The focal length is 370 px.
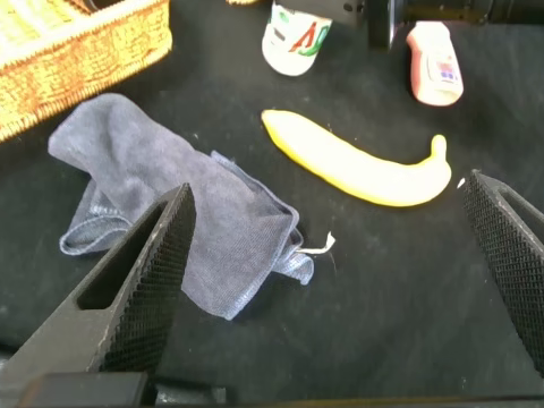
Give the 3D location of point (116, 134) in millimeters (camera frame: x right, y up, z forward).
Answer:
(-103, 46, 251)

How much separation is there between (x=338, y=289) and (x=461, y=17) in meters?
0.216

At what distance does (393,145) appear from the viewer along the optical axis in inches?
13.98

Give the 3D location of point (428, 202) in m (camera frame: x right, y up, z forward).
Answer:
(0.150, 0.002, 0.338)

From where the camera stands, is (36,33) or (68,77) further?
(36,33)

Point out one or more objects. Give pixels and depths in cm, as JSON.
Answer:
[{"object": "yellow banana", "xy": [354, 159], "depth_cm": 29.9}, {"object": "cloth", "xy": [223, 220], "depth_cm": 23.6}]

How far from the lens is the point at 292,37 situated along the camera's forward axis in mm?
303

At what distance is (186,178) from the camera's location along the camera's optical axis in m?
0.248

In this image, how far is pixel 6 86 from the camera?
23.5 centimetres

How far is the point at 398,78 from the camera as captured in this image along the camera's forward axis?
392 millimetres

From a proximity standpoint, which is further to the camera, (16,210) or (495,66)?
(495,66)

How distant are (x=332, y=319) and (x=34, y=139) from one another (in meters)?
0.254

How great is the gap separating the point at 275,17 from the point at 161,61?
107 mm

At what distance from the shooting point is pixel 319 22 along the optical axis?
0.288m

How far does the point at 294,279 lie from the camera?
11.04 inches

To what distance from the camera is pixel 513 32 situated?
471 mm

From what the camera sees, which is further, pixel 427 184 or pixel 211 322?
pixel 427 184

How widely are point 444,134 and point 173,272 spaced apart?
35.7 centimetres
